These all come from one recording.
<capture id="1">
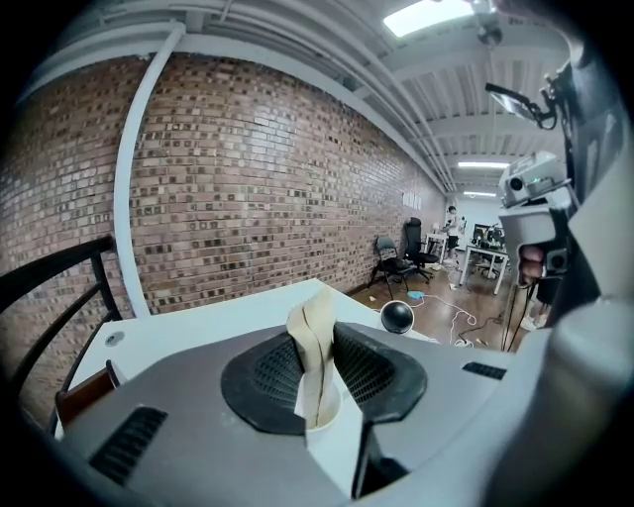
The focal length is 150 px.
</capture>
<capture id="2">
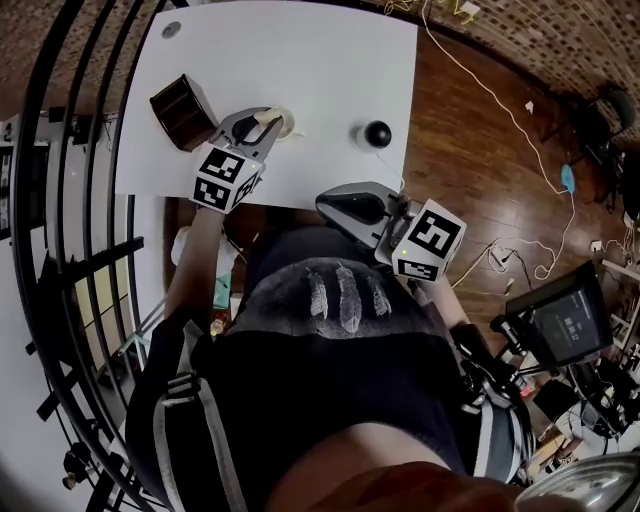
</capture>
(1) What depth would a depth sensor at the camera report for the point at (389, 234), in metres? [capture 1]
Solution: Roughly 2.24 m.
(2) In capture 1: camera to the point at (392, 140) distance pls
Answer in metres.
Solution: Roughly 1.84 m.
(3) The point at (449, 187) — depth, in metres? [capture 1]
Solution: Roughly 4.06 m.
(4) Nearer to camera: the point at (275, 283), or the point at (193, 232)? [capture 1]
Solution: The point at (193, 232).
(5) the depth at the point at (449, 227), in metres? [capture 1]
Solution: Roughly 3.28 m.
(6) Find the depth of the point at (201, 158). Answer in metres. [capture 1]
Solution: Roughly 0.70 m.
